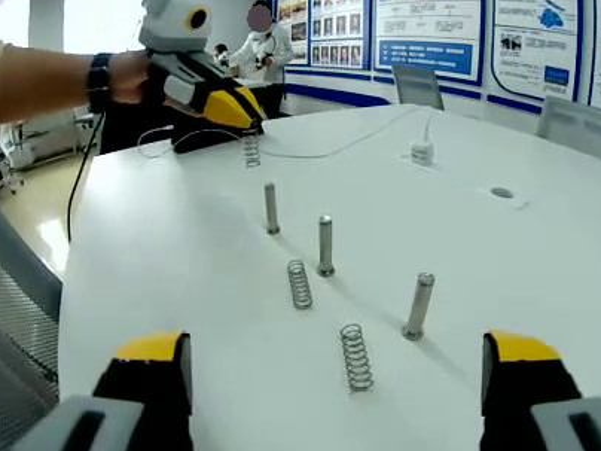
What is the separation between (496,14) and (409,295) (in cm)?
227.3

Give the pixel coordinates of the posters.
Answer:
(421, 15)

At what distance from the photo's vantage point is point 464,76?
1.915m

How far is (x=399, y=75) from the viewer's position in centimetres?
179.7

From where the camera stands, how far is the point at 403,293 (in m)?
0.261

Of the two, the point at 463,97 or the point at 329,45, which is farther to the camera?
the point at 329,45

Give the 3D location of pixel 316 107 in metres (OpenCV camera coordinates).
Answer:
(0.176, -1.456, 3.702)

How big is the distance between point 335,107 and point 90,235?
3.393 meters

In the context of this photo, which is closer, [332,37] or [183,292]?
[183,292]

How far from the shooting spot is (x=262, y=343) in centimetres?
22.5

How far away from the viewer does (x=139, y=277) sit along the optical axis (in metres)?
0.289

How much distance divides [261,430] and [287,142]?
610 mm

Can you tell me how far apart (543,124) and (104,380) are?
1.143 m

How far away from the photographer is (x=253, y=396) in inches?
7.23

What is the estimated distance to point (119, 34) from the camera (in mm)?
3117

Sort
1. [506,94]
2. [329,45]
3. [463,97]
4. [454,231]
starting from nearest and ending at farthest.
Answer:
1. [454,231]
2. [506,94]
3. [463,97]
4. [329,45]

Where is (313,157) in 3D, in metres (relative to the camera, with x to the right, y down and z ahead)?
(0.023, -0.130, 0.586)

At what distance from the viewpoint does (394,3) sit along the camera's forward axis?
2.161 meters
